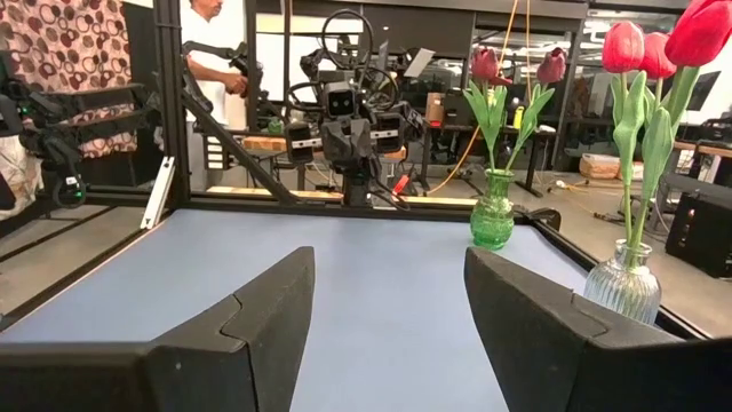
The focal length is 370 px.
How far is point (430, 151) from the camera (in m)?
4.773
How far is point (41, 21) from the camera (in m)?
2.664
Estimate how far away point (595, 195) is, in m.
4.511
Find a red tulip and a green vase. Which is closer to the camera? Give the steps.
Red tulip: pixel (623, 38), depth ≈ 34.7 cm
Green vase: pixel (492, 218), depth ≈ 62.3 cm
Comparison: 34.7 < 62.3
Closer: red tulip
